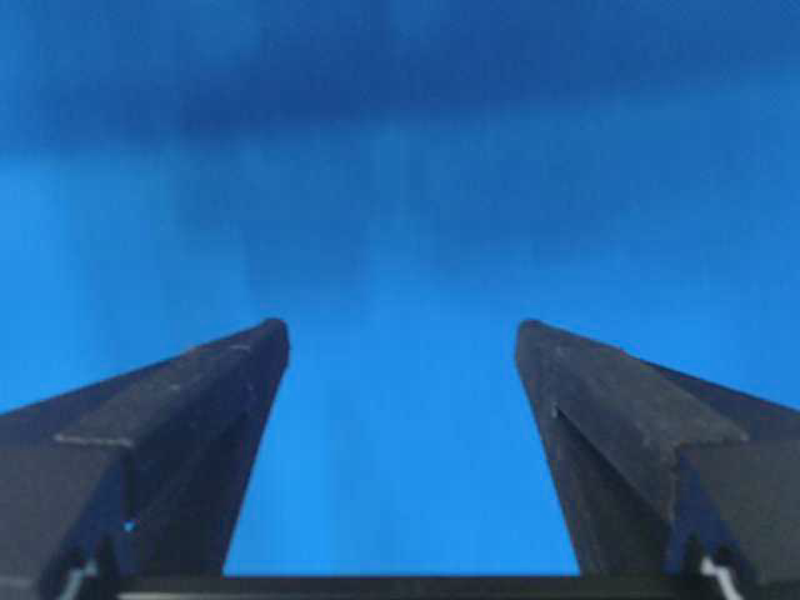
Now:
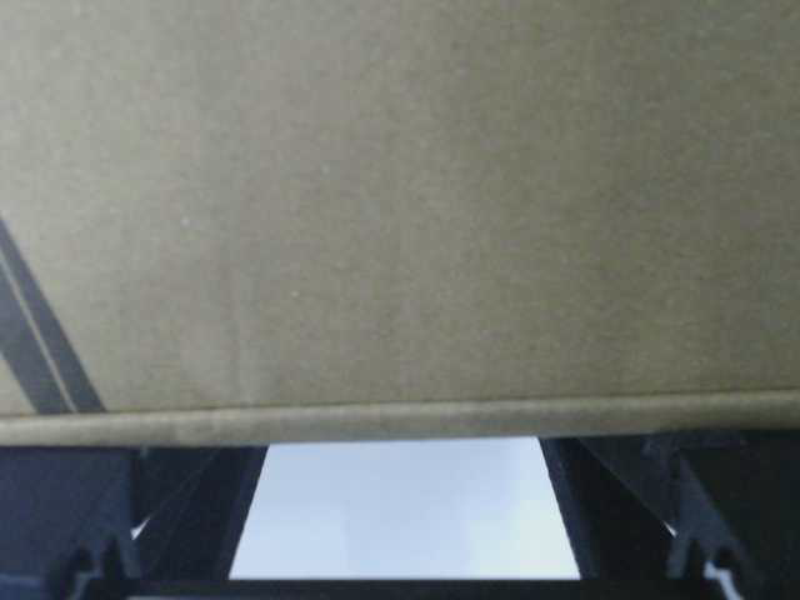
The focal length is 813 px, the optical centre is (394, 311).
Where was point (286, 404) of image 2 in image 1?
out of view
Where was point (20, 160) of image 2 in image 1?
out of view
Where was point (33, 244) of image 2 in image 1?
out of view
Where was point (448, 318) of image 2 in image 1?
out of view
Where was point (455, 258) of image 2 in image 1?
out of view
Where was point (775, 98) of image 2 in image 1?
out of view
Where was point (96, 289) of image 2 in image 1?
out of view
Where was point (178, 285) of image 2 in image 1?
out of view
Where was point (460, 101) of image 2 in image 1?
out of view
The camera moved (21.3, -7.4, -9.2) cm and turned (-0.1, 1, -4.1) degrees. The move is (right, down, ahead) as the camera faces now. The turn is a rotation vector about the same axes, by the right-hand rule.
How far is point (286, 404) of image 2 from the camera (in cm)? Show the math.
Match in image 1: out of view, so can't triangulate
Depth ≈ 9.7 cm
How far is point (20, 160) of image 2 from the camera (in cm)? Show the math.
Match in image 1: out of view, so can't triangulate
Depth ≈ 8.3 cm
